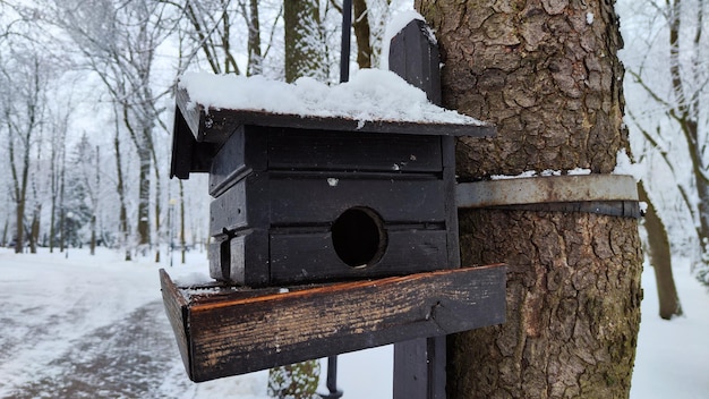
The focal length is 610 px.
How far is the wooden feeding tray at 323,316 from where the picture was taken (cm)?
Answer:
55.0 cm.
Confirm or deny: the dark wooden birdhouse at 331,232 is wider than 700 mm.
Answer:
No.
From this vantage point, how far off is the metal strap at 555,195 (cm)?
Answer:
68.3 cm.
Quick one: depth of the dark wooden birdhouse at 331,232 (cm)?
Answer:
62.9 cm.
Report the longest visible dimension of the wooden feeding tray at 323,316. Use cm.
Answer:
29.6 cm.
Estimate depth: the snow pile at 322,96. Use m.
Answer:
0.599 m.
